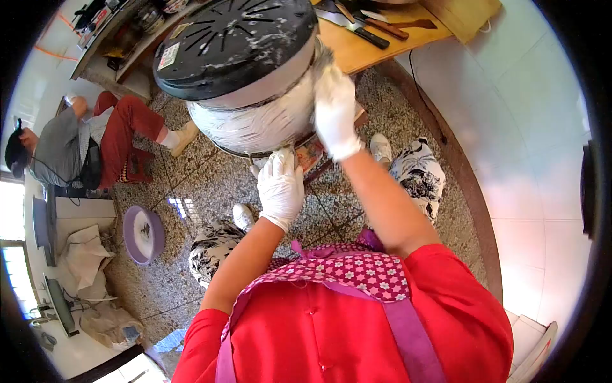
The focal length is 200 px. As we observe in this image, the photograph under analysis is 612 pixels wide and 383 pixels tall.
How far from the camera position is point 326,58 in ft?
0.848

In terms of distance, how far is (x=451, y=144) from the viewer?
0.773 metres

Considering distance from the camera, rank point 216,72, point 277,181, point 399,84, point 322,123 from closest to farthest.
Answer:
point 216,72, point 322,123, point 277,181, point 399,84

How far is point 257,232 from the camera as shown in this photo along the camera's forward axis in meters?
0.338

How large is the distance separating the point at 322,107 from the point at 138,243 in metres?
1.309

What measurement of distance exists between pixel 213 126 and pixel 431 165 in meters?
0.438

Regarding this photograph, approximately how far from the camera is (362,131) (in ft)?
2.731

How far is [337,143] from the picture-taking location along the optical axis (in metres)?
0.288

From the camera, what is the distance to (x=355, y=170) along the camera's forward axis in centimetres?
29.2

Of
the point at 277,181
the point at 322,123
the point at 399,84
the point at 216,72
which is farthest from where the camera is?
the point at 399,84

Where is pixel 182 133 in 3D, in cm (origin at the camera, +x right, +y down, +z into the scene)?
(-64.3, -31.3, 92.3)

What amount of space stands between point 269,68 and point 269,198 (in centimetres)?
23.3

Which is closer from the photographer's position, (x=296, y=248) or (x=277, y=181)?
(x=296, y=248)

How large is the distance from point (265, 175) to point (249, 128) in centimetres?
10.2

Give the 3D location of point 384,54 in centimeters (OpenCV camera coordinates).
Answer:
(22.5, -35.3, 38.2)

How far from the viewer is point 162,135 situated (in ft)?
2.633

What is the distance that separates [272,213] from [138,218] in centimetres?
106.5

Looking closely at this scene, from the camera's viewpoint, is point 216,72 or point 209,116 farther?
point 209,116

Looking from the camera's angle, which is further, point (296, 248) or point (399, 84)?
point (399, 84)

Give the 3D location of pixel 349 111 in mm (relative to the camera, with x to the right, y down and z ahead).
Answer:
(80, -123, 284)

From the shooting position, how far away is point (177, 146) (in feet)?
3.030

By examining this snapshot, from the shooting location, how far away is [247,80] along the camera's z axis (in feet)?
0.653

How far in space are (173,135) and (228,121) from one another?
2.713 ft
